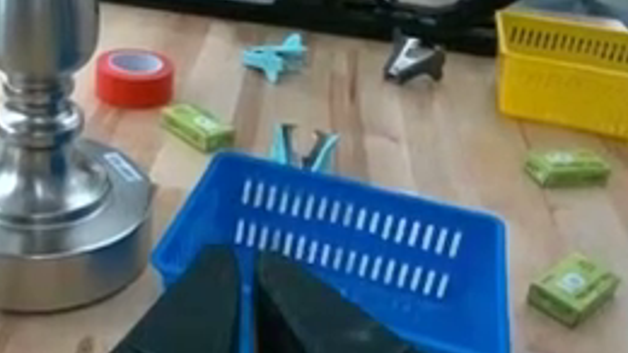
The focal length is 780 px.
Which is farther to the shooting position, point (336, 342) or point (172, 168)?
point (172, 168)

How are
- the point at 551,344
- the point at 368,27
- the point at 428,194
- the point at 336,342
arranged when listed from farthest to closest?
the point at 368,27, the point at 428,194, the point at 551,344, the point at 336,342

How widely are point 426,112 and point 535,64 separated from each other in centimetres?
9.1

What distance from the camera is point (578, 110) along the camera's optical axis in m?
0.677

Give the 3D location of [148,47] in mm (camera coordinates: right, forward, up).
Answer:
(-151, 696, 118)

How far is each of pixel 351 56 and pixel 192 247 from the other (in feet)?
1.321

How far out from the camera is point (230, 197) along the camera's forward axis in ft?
1.416

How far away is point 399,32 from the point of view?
31.66 inches

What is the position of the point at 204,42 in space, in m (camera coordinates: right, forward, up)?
(-0.105, 0.727, 0.126)

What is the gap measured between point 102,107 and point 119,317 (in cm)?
24.2

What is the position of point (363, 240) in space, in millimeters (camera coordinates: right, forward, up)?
(25, 436, -34)

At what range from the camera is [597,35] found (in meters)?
0.755

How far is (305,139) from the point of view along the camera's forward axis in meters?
0.591

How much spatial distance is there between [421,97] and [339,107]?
0.267 feet

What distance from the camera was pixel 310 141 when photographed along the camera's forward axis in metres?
0.593

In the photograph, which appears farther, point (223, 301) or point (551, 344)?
point (551, 344)

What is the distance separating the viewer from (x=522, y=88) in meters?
0.673

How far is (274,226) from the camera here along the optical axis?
44.0cm

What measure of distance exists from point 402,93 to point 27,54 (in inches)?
16.02

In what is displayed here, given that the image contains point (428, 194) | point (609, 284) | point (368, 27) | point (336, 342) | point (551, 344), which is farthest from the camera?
point (368, 27)

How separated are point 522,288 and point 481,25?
1.429ft

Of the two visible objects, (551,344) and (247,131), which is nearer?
(551,344)

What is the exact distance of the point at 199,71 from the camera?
66.6 cm
